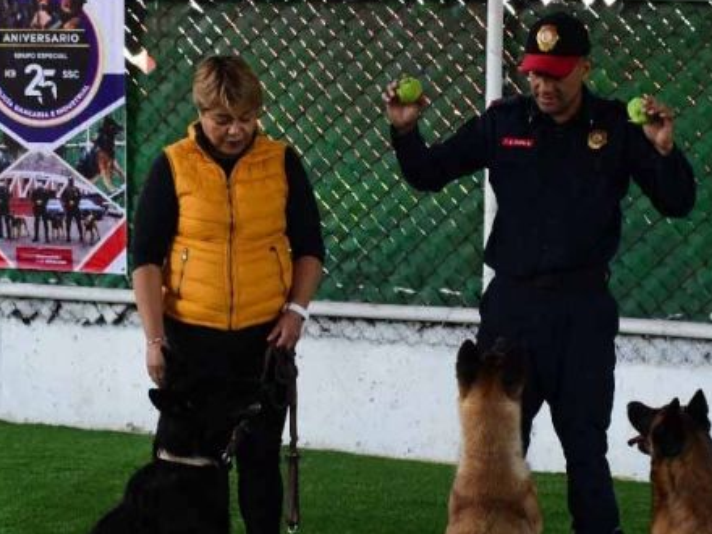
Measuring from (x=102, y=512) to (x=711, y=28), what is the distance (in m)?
3.14

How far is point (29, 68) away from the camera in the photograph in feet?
22.3

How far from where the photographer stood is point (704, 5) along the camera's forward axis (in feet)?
18.6

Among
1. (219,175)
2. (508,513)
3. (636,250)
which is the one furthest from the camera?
(636,250)

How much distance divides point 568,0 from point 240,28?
1.60m

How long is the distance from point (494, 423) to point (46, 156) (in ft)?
12.7

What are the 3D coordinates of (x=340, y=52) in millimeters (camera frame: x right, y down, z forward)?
(-68, -983, 6349)

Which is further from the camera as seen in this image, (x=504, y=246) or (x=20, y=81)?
(x=20, y=81)

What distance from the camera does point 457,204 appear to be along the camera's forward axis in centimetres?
616

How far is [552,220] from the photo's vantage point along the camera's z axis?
4.14 meters

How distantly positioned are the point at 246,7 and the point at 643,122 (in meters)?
3.06

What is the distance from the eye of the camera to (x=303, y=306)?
13.9 feet

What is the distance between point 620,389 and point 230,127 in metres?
2.58

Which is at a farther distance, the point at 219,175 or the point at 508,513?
the point at 219,175

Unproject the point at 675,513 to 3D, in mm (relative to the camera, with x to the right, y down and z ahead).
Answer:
(839, 648, 3560)

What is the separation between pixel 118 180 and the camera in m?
6.71

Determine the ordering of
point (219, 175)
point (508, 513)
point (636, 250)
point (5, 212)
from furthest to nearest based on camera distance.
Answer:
point (5, 212), point (636, 250), point (219, 175), point (508, 513)

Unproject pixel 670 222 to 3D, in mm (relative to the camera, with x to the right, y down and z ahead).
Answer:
(1342, -191, 5801)

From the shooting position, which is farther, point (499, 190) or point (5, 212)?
point (5, 212)

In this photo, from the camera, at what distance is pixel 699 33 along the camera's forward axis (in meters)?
5.71

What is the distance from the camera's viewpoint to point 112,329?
6.71 meters

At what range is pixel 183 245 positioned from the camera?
4113mm

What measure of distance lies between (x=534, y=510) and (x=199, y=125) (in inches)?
59.7
